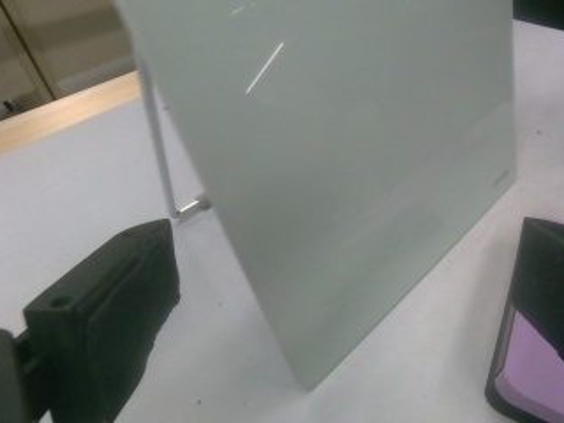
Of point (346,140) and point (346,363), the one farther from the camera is point (346,363).
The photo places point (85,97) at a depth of 42.6 centimeters.
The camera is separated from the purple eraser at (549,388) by 16.0 centimeters.
